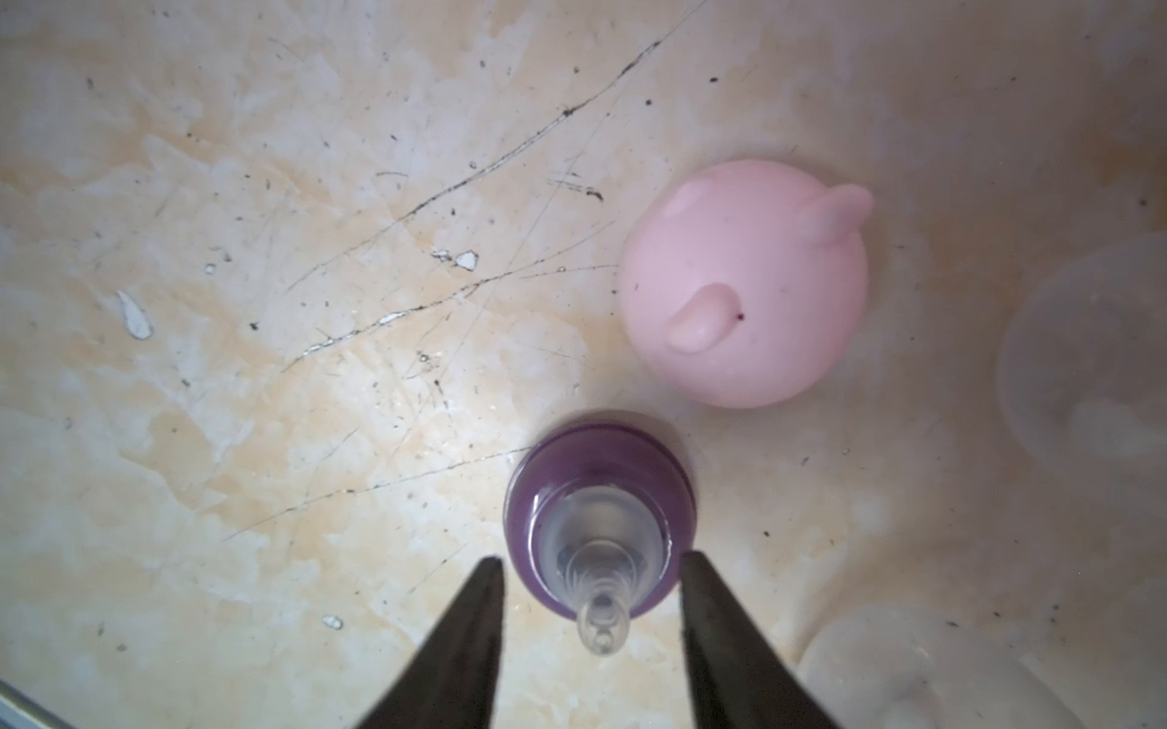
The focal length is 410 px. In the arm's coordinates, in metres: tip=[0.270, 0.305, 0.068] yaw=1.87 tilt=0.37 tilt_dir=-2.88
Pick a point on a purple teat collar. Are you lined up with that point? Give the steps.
Purple teat collar: pixel (543, 480)
Going straight down, the gripper lands at: (587, 488)
Error right in the picture ≈ -0.014 m
Error up in the picture ≈ 0.011 m
Picture right, in the arm's axes = (cos(yaw), sin(yaw)) = (cos(1.87), sin(1.87)) = (-0.295, 0.956)
Picture up, in the arm's axes = (-sin(yaw), cos(yaw)) = (-0.956, -0.295)
Move = error right × picture right + error up × picture up = -0.014 × (-0.295, 0.956) + 0.011 × (-0.956, -0.295) = (-0.006, -0.017) m
Goal = tip + move = (0.270, 0.305) + (-0.006, -0.017) = (0.264, 0.288) m
Distance to move = √((-0.006)² + (-0.017)²) = 0.018 m
Lined up (within 0.02 m)? 0.018 < 0.02, so yes
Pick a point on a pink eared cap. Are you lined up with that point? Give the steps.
Pink eared cap: pixel (745, 284)
Going straight down, the gripper lands at: (587, 488)
Error right in the picture ≈ 0.035 m
Error up in the picture ≈ 0.066 m
Picture right, in the arm's axes = (cos(yaw), sin(yaw)) = (cos(1.87), sin(1.87)) = (-0.295, 0.956)
Picture up, in the arm's axes = (-sin(yaw), cos(yaw)) = (-0.956, -0.295)
Move = error right × picture right + error up × picture up = 0.035 × (-0.295, 0.956) + 0.066 × (-0.956, -0.295) = (-0.073, 0.014) m
Goal = tip + move = (0.270, 0.305) + (-0.073, 0.014) = (0.197, 0.319) m
Distance to move = √((-0.073)² + 0.014²) = 0.074 m
Lined up (within 0.02 m)? 0.074 ≥ 0.02, so no
